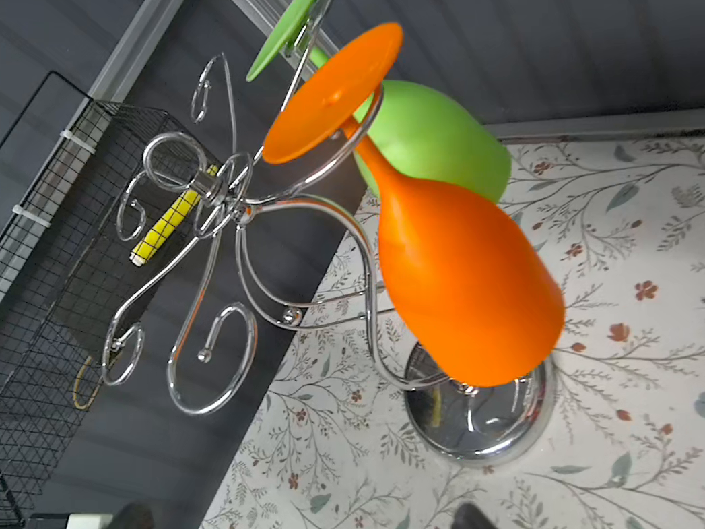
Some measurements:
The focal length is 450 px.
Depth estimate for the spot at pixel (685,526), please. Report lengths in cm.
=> 33.2 cm
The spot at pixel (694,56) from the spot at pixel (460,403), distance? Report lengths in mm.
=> 354 mm
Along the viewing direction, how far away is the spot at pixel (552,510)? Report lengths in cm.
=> 38.1 cm
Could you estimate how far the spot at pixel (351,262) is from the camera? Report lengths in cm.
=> 67.0 cm
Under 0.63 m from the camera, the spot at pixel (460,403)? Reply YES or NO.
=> YES
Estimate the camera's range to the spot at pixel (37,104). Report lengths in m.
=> 0.451 m
